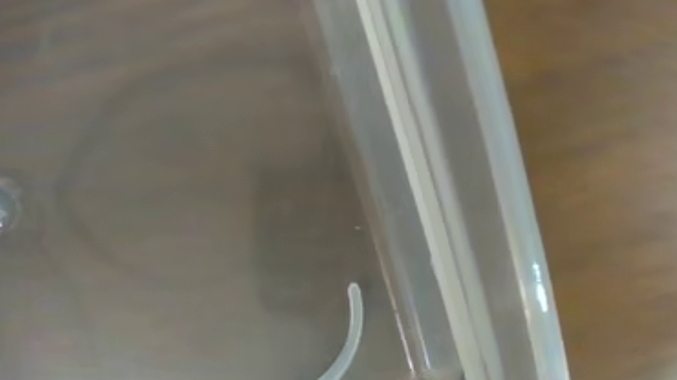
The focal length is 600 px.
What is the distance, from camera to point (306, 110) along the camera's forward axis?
0.15 metres

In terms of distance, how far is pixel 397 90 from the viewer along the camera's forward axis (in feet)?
0.49

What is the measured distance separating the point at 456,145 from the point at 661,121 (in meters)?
0.05

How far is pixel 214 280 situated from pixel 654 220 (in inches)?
4.57

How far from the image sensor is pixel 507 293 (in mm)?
155

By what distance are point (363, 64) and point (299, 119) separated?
0.82 inches

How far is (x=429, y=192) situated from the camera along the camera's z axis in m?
0.15

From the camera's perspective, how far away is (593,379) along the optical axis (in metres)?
0.16

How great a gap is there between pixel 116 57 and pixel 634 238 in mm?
138

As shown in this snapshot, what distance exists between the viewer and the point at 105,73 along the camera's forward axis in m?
0.15

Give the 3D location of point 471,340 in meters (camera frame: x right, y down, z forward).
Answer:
(0.036, 0.041, 0.158)

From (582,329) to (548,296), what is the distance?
1.4 centimetres

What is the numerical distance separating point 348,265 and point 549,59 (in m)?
0.07

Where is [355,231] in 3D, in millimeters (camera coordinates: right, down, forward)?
(5, 11, 153)

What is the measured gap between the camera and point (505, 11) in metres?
0.14

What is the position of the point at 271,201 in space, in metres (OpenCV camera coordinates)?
(-0.016, 0.003, 0.152)

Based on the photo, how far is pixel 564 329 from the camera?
15.5cm

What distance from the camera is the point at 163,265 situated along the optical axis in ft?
0.51
